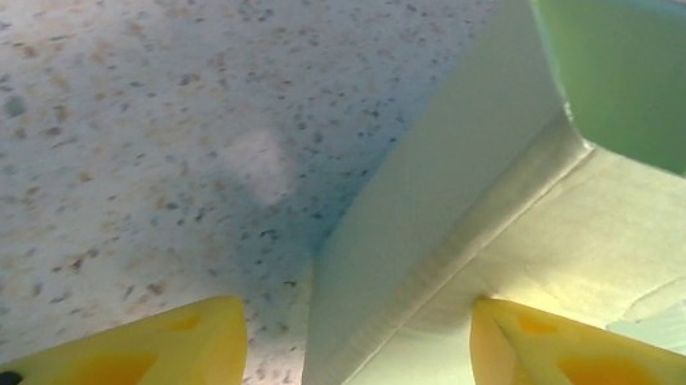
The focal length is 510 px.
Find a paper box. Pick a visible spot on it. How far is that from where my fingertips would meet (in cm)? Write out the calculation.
Where the fingertips would meet: at (358, 324), depth ≈ 9.3 cm
Paper box: at (565, 180), depth ≈ 7.1 cm
Forward = object depth - fingertip depth = 7.1 - 9.3 = -2.2 cm
Right of the fingertips ≈ 2.9 cm
Down from the fingertips ≈ -2.8 cm
Total distance = √(forward² + right² + down²) = √((-2.2)² + 2.9² + (-2.8)²) = 4.6 cm
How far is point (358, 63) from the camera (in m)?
0.191
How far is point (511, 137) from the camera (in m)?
0.077
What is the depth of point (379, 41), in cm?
20.2
